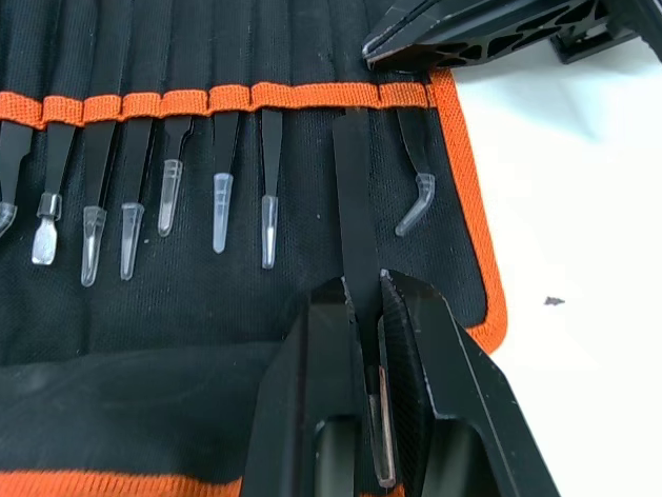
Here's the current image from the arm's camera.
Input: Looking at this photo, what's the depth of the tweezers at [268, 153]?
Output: about 13.3 centimetres
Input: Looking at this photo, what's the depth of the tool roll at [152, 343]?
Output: about 11.3 centimetres
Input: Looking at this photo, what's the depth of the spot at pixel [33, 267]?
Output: about 12.0 centimetres
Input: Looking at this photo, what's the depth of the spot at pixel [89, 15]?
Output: about 14.7 centimetres
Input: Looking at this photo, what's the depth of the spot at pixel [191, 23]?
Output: about 14.8 centimetres
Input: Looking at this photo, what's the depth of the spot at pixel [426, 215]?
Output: about 13.1 centimetres
